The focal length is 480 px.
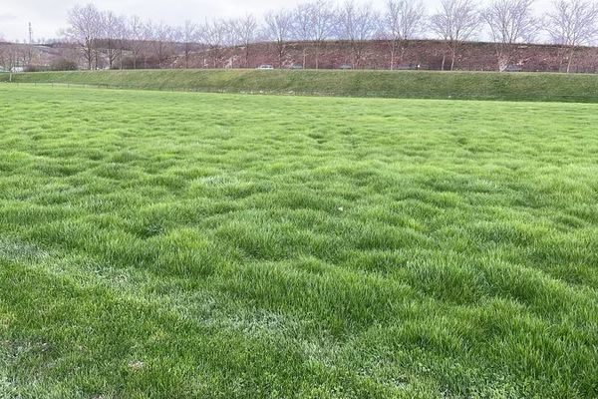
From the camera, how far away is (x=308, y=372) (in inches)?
114

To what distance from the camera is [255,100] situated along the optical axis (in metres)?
29.0

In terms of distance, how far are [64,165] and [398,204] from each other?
19.5 ft

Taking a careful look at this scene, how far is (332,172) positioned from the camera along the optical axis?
8.30 metres

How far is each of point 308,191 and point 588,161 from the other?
21.0 feet

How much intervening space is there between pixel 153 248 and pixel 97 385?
2.07 m

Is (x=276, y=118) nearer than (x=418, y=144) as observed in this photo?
No

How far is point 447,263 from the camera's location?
428 centimetres

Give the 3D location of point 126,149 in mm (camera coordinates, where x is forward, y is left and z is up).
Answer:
(10227, 3651, 1063)

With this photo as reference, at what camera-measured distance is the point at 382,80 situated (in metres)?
46.5

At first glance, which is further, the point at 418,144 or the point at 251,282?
the point at 418,144

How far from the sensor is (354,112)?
20.7 meters

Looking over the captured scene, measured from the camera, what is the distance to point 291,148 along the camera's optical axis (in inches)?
431

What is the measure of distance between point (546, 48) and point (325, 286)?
2925 inches

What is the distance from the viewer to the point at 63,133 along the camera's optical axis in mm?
12289

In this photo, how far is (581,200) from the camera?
6594 millimetres

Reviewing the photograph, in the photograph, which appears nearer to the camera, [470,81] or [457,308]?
[457,308]

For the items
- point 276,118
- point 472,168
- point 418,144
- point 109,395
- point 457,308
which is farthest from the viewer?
point 276,118

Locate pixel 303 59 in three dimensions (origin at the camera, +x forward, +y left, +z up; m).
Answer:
(76.56, -0.71, 22.13)

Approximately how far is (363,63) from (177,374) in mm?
73437

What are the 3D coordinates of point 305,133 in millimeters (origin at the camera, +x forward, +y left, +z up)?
(13562, -181, 1856)

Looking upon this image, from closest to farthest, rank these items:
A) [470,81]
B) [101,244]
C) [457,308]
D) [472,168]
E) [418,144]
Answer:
[457,308]
[101,244]
[472,168]
[418,144]
[470,81]

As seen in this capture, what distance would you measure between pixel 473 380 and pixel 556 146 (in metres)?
10.3
